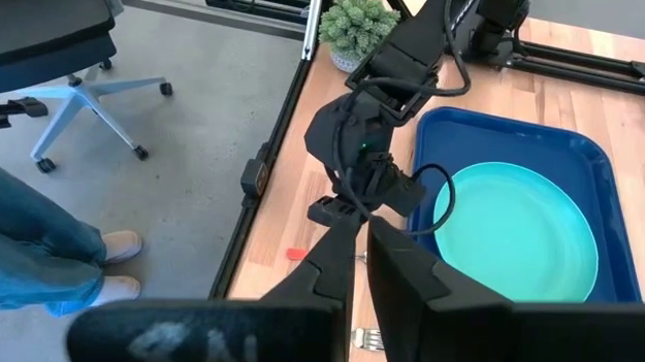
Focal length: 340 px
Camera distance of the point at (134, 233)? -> ~49.2 inches.
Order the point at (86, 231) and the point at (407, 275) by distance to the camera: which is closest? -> The point at (407, 275).
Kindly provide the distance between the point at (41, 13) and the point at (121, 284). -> ~38.0 inches.
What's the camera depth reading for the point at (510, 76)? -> ~28.6 inches.
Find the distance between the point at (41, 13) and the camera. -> ~44.4 inches.
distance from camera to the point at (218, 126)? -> ~60.8 inches.
